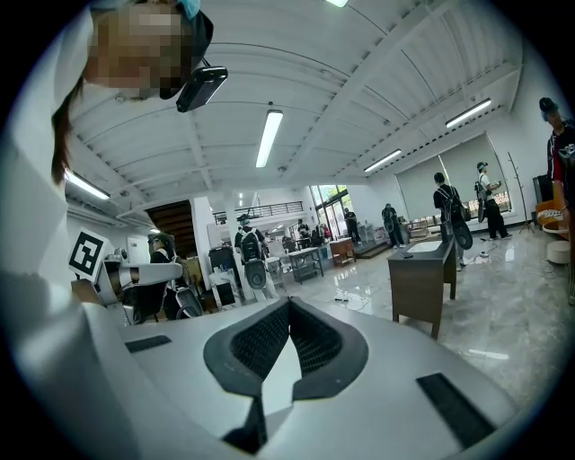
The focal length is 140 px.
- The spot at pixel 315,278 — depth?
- 3.459 m
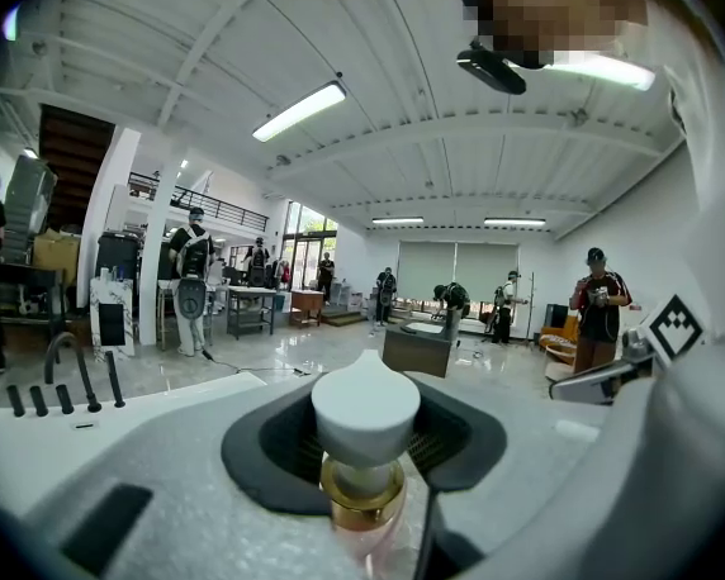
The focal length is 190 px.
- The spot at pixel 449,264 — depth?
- 4.733 m
